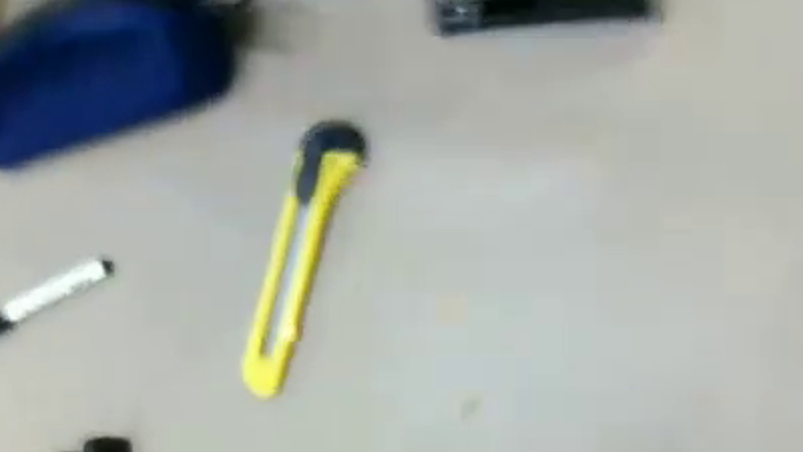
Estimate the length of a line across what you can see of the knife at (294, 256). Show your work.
Real span ≈ 14.8 cm
Edges: (247, 386), (343, 122)
Span in pixels = √((343 − 247)² + (386 − 122)²) = 281 px
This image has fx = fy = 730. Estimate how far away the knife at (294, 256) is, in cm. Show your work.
Depth = focal length × real span ÷ span in pixels = 730 × 14.8 ÷ 281 = 38.4 cm
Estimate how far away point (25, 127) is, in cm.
46.1
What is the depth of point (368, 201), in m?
0.374
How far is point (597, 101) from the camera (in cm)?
32.9
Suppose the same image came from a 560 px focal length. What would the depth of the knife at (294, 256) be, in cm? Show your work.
Depth = focal length × real span ÷ span in pixels = 560 × 14.8 ÷ 281 = 29.5 cm
